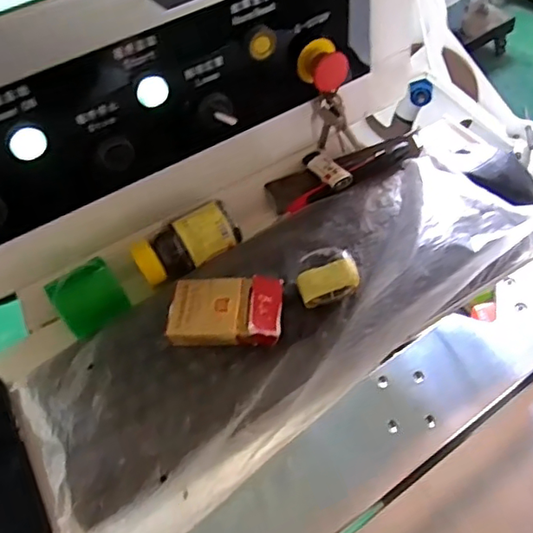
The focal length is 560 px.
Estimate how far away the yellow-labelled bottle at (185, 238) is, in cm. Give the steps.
Opposite edges: (139, 272), (229, 218)
True size ≈ 10.2 cm
Apparent size = √((229 − 139)² + (272 − 218)²) = 105 px
Depth = focal length × true size ÷ apparent size = 560 × 10.2 ÷ 105 = 54.4 cm
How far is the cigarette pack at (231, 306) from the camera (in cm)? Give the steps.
Opposite edges: (168, 311), (282, 310)
True size ≈ 9.8 cm
Apparent size = √((282 − 168)² + (311 − 310)²) = 114 px
Depth = focal length × true size ÷ apparent size = 560 × 9.8 ÷ 114 = 48.1 cm
